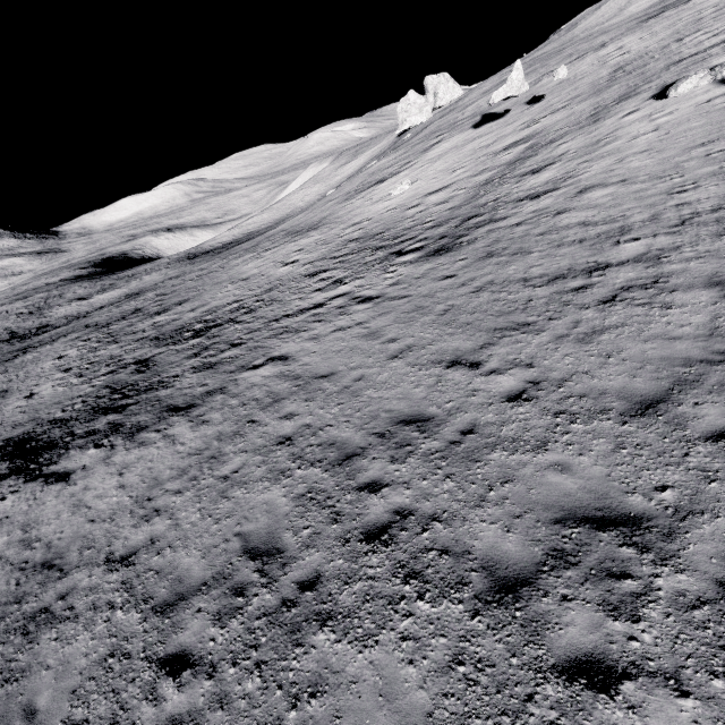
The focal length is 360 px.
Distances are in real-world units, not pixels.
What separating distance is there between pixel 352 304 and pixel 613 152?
14.1 meters

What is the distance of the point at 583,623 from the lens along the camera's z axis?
14.1ft

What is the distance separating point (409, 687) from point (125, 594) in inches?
235

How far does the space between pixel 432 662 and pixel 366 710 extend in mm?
954

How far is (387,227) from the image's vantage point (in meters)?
24.0

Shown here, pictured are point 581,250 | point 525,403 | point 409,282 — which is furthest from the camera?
point 409,282

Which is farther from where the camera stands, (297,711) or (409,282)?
(409,282)

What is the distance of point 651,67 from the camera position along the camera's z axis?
2283cm

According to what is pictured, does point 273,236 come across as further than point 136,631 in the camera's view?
Yes

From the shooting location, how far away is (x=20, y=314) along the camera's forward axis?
63438 millimetres

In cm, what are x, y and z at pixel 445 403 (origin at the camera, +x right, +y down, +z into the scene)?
(196, 97, 852)

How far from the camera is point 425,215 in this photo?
22.3 metres

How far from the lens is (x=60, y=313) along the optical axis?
56.7 m

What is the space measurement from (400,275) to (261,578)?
1323 cm

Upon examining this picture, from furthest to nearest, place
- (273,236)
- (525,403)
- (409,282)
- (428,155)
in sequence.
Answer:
1. (273,236)
2. (428,155)
3. (409,282)
4. (525,403)

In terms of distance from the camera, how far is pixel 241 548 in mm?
7117

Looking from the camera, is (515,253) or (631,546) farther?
(515,253)

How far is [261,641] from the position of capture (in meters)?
5.50

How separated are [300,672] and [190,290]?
34.8 meters

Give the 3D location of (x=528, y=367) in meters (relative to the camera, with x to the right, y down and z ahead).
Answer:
(3.87, 0.12, 8.46)

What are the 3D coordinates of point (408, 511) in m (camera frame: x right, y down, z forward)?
(0.82, 2.66, 6.46)

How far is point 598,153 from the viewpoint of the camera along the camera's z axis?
17531 millimetres

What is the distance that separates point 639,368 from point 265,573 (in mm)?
8120
